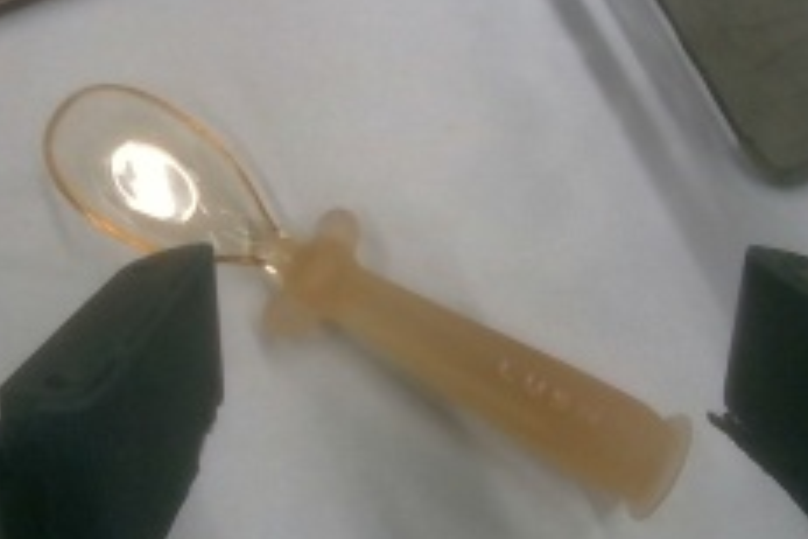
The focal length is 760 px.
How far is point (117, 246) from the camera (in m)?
0.151
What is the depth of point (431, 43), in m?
0.173
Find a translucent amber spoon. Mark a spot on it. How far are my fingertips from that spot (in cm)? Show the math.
Where the fingertips would meet: pixel (464, 297), depth ≈ 11.2 cm
Translucent amber spoon: pixel (152, 176), depth ≈ 15.6 cm
Ahead = object depth − fingertip depth = 15.6 − 11.2 = 4.4 cm
Right of the fingertips ≈ -6.1 cm
Down from the fingertips ≈ -2.1 cm
Distance = √(ahead² + right² + down²) = √(4.4² + (-6.1)² + (-2.1)²) = 7.8 cm
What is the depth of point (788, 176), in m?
0.167
